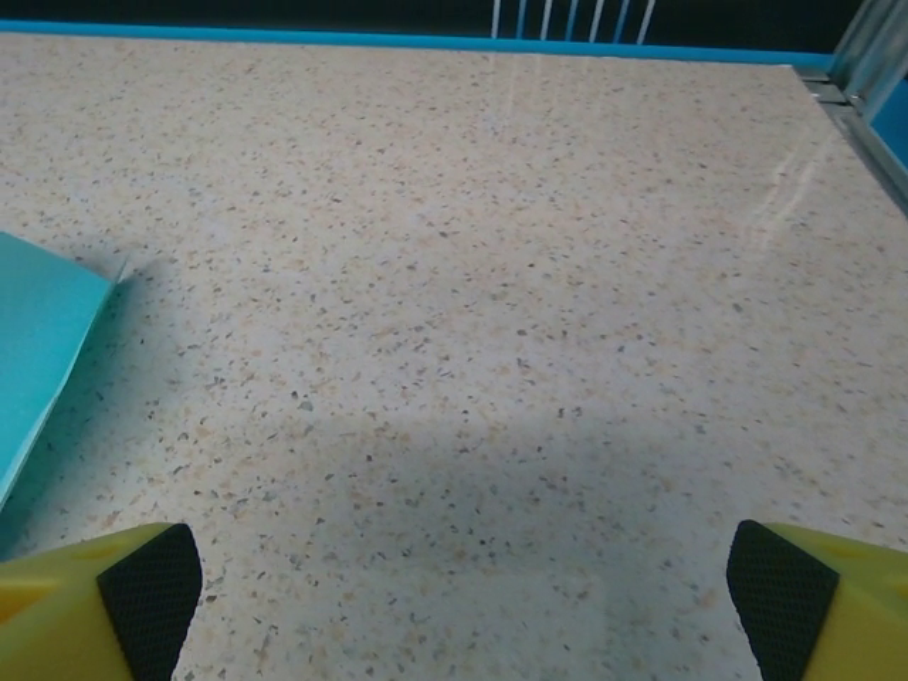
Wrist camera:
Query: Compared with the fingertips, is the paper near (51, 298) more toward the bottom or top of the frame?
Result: Top.
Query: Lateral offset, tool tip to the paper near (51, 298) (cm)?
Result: Left by 14.7 cm.
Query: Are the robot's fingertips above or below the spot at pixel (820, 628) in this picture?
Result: Above.
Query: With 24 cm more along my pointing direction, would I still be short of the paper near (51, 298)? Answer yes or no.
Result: No.
